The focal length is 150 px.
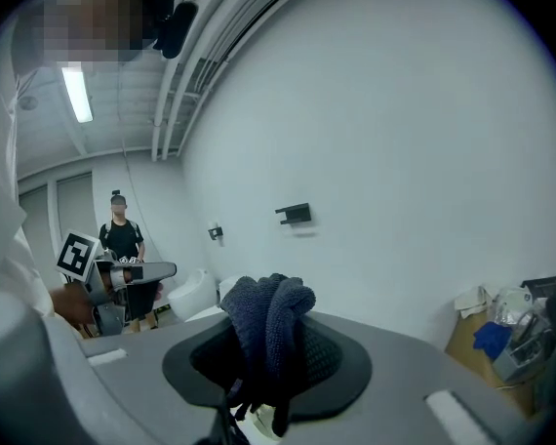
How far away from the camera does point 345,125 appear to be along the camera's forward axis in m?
0.569

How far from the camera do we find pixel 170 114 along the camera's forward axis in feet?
4.409

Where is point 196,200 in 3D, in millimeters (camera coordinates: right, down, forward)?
(-1244, -355, 2066)

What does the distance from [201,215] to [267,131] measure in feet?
5.352

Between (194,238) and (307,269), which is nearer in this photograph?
(307,269)

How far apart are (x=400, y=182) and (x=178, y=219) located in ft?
9.288

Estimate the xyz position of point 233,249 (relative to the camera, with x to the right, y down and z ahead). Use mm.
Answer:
(-470, 283, 1492)

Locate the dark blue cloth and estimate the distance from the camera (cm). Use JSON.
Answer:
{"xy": [268, 322], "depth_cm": 7.3}

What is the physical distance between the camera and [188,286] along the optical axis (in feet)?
5.424

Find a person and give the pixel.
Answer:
(120, 242)

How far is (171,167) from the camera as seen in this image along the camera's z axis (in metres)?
2.263

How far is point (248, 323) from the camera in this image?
7.1 cm

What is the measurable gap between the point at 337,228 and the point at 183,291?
6.238ft

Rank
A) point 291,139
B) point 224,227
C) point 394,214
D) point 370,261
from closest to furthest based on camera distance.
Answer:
point 394,214 < point 370,261 < point 291,139 < point 224,227

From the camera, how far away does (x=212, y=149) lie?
143.0cm

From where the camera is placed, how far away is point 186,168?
2.176m

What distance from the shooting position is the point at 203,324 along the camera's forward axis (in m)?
0.066

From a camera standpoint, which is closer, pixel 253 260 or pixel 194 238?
pixel 253 260

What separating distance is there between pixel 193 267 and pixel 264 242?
1.904 meters
